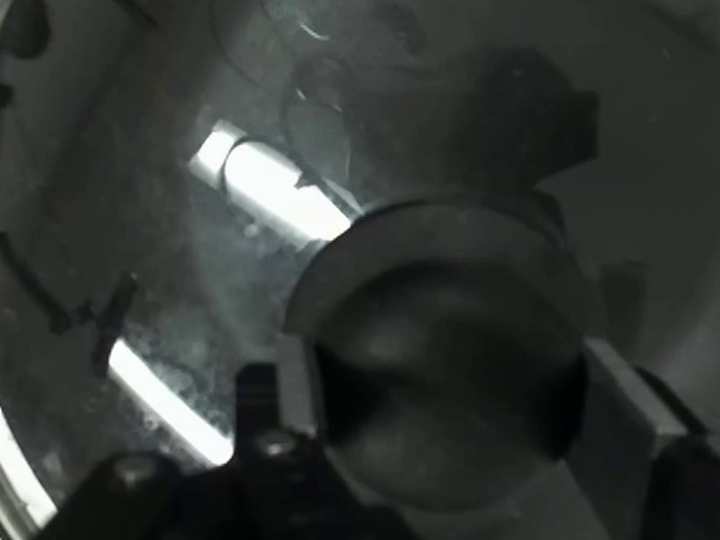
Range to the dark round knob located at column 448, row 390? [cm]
15.9 centimeters.
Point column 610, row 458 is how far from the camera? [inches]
5.9 inches.
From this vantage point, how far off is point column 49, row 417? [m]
0.229 meters.
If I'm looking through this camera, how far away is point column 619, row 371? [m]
0.157 meters.
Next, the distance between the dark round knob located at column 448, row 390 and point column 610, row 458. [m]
0.028 meters.
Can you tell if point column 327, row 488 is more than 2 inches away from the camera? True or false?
True.
